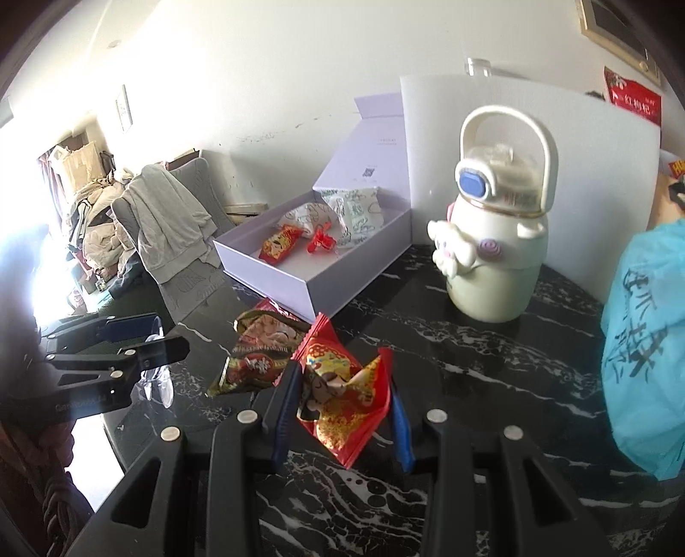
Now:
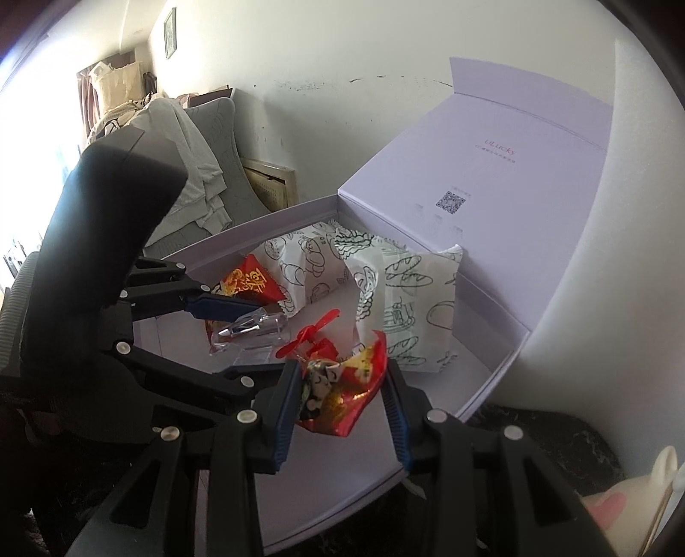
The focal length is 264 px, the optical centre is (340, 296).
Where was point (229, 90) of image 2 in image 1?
[197, 152]
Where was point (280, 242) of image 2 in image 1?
[293, 211]
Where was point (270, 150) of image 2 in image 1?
[242, 193]
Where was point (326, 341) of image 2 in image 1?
[328, 237]
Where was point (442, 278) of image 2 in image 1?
[369, 194]
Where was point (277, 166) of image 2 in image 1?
[251, 205]
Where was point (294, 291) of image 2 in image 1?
[307, 225]
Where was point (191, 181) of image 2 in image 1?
[190, 226]
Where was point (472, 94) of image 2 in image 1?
[371, 115]
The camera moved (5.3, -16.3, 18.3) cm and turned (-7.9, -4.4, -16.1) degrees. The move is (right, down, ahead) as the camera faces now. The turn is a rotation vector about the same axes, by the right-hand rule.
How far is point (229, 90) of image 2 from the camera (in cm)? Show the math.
Same point in image 1: (197, 152)
Lens distortion: too large to triangulate
Depth ≈ 69.0 cm
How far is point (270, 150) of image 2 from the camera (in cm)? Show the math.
Same point in image 1: (242, 193)
Lens distortion: too large to triangulate
Depth ≈ 75.1 cm
